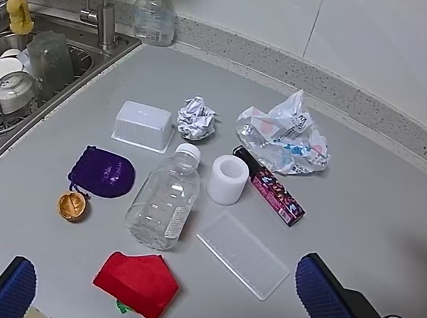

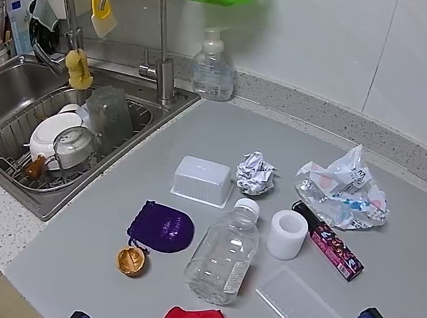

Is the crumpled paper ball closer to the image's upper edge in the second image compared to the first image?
No.
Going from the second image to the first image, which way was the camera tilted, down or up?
Down.
